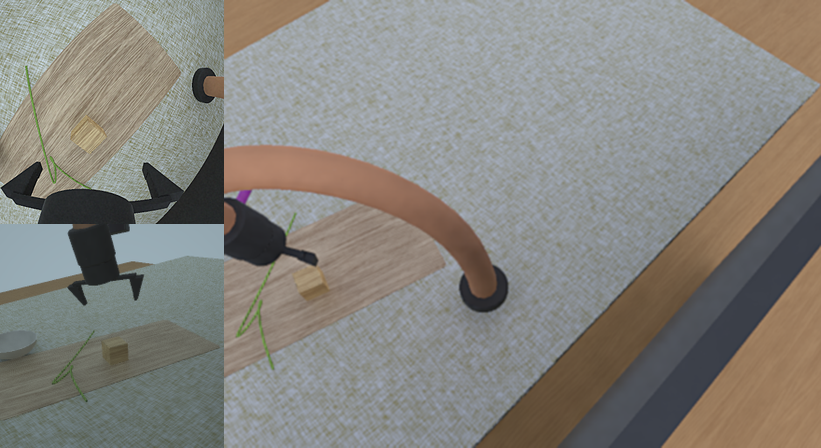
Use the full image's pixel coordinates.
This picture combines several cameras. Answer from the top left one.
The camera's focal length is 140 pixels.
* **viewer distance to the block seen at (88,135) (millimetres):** 217
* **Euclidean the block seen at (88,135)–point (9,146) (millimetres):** 178
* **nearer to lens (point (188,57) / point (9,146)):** point (9,146)
